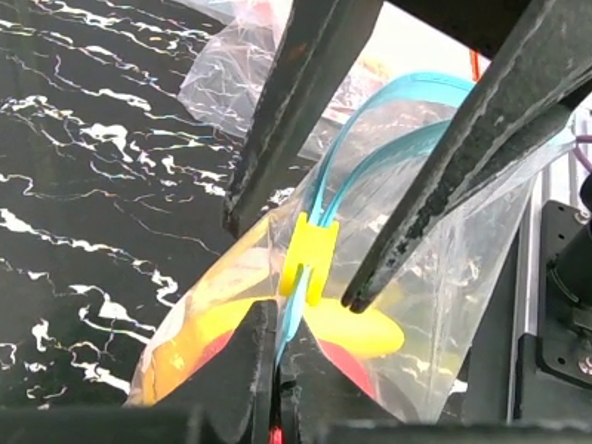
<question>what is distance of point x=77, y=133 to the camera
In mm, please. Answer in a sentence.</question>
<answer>The distance from the camera to point x=77, y=133 is 507 millimeters.</answer>
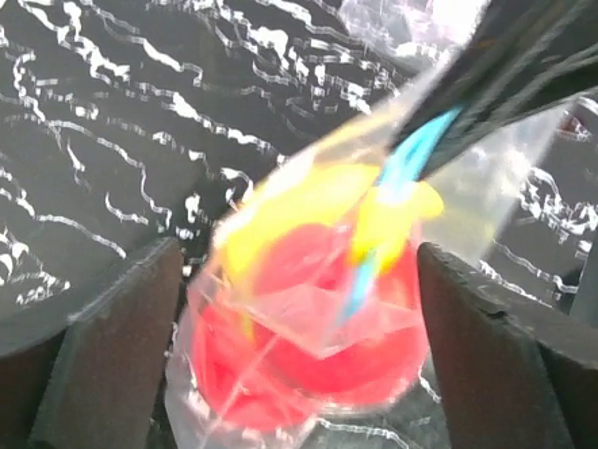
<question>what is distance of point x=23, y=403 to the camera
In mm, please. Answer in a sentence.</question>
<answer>The distance from the camera to point x=23, y=403 is 68 millimeters.</answer>
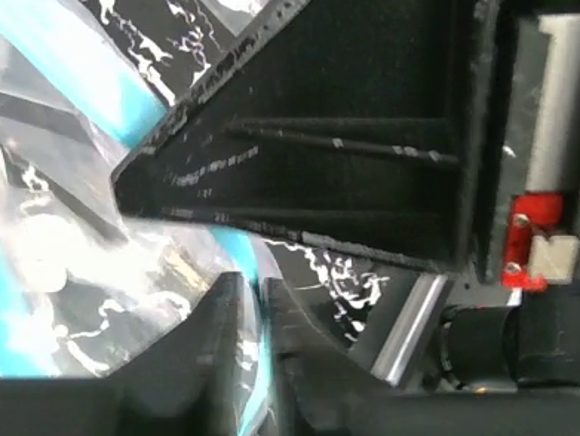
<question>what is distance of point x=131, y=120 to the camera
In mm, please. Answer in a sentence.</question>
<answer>The distance from the camera to point x=131, y=120 is 130 millimeters.</answer>
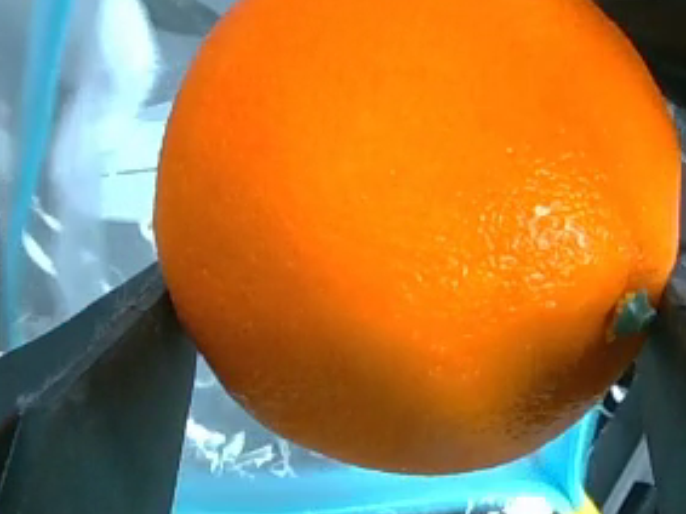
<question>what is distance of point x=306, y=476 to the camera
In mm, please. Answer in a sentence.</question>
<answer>The distance from the camera to point x=306, y=476 is 330 millimeters.</answer>
